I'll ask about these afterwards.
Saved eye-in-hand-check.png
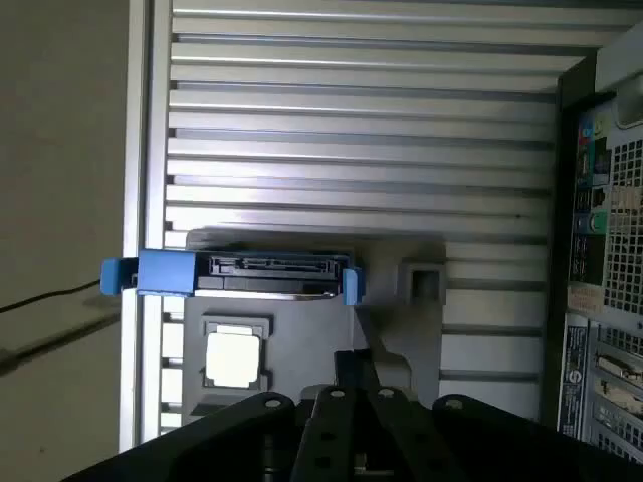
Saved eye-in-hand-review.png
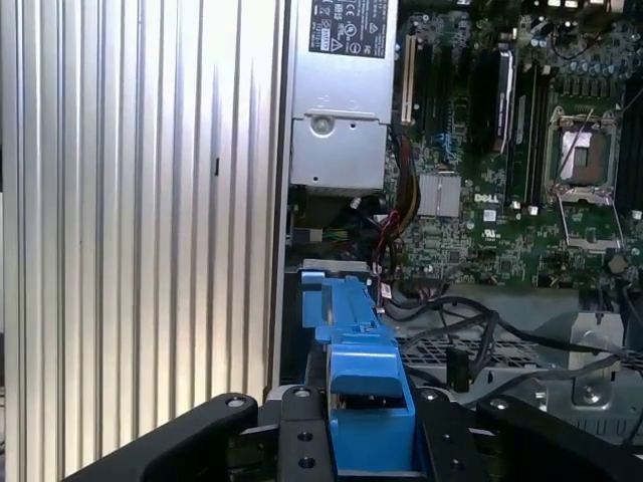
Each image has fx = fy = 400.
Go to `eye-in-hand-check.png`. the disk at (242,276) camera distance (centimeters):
19
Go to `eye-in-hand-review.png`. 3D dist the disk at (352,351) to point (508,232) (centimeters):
37
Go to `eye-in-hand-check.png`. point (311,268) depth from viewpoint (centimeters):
19
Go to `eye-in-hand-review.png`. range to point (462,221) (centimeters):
43
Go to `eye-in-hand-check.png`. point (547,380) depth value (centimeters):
34
